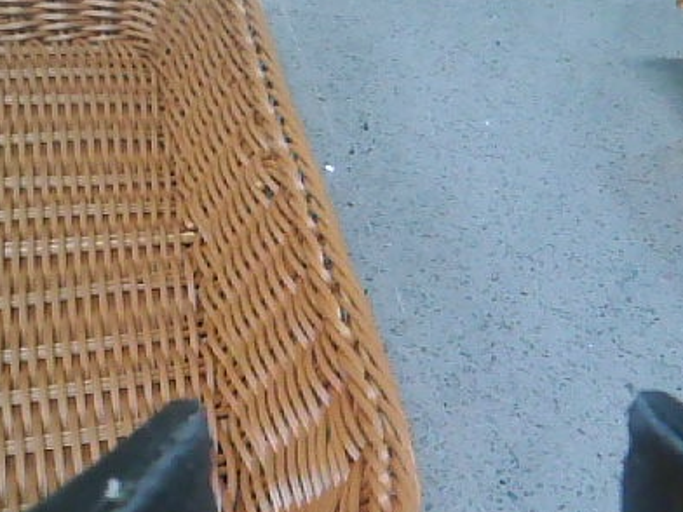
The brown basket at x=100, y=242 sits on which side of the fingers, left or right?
Left
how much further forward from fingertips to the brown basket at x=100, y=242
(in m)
0.210 m
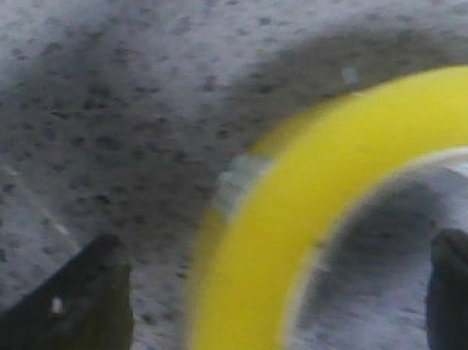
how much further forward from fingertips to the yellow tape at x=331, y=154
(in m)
0.015 m
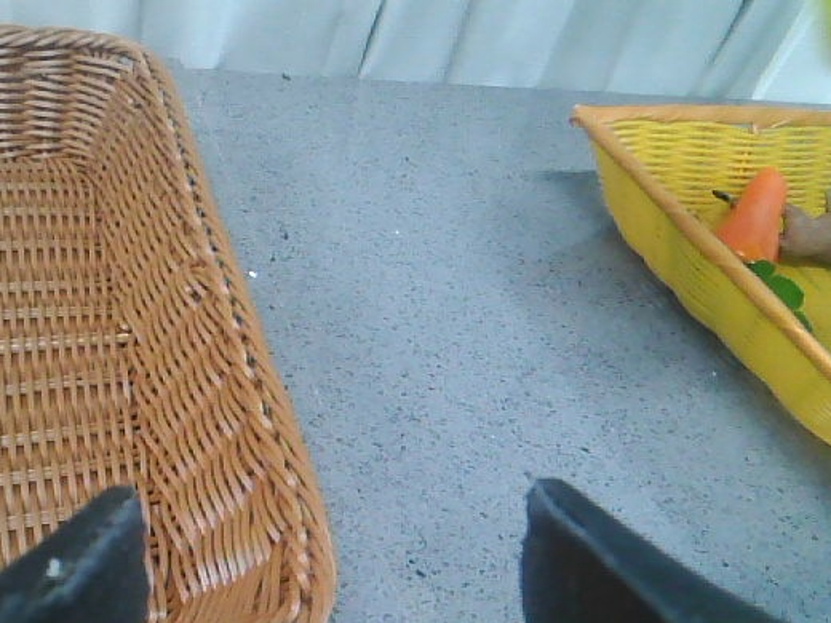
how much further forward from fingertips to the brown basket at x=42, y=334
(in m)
0.216 m
